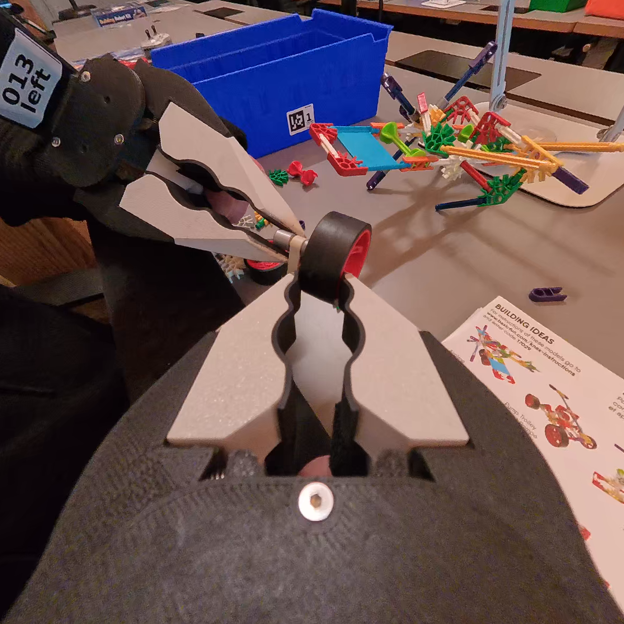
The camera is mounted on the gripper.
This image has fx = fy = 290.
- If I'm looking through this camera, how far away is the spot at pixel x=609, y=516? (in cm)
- 13.2 centimetres
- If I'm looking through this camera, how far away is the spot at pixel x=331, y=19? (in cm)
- 43.9 centimetres
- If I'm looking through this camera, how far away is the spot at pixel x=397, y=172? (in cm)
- 34.5 centimetres
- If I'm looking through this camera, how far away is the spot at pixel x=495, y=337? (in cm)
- 19.0 centimetres
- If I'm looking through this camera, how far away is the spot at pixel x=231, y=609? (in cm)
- 4.1 centimetres
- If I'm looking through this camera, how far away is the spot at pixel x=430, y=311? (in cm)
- 22.9 centimetres
